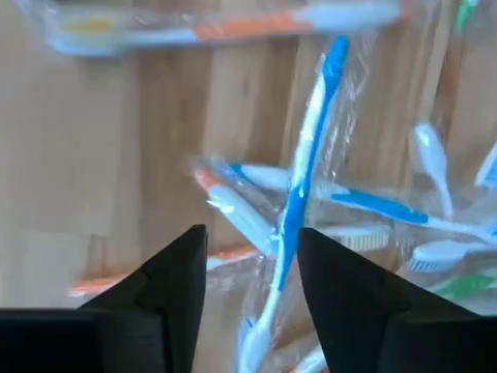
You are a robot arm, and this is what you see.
### What distance is the blue-and-white toothbrush at (x=255, y=347) from the robot's fingertips (millimetres)? No need to be exact.
89 millimetres.

